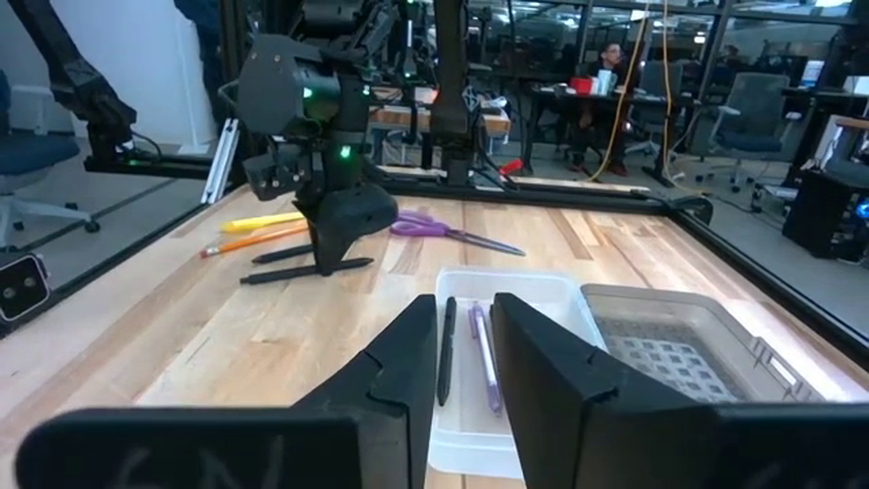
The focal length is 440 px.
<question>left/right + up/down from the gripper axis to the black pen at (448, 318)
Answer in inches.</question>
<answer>right 0.1; down 5.9</answer>
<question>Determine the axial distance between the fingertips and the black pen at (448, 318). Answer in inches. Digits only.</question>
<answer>10.2</answer>
